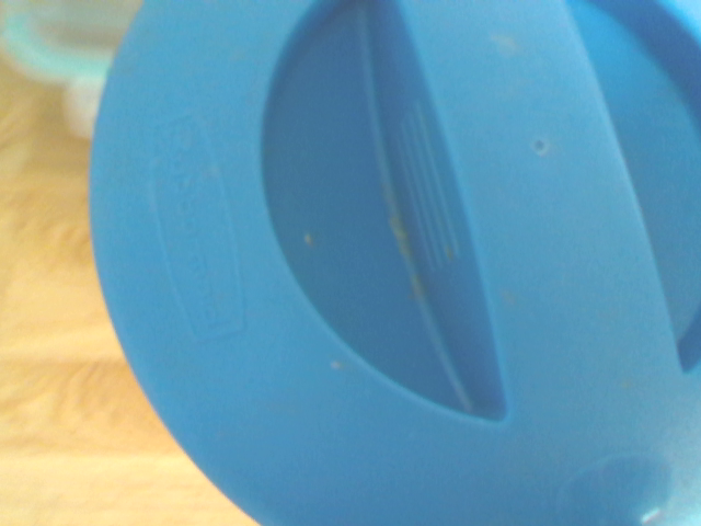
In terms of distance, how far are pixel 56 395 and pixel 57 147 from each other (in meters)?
0.14

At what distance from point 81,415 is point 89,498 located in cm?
4.4

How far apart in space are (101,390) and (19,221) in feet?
0.35

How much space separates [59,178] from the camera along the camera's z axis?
390 millimetres

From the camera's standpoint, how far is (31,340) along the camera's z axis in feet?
1.22

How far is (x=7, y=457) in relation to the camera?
0.36 metres

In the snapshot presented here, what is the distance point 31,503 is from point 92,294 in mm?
115

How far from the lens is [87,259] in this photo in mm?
385

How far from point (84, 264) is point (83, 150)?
0.225ft

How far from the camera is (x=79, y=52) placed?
15.64 inches

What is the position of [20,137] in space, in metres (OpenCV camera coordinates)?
(-0.193, -0.070, 0.391)

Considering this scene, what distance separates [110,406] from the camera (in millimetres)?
372

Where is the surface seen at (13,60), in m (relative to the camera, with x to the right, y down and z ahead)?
(-0.201, -0.117, 0.398)

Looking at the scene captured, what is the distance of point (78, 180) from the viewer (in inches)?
15.44

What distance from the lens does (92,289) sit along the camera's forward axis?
1.255 feet

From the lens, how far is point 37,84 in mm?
398

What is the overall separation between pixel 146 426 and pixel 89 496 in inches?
1.78

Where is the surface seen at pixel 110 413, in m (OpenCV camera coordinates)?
(-0.134, 0.087, 0.371)
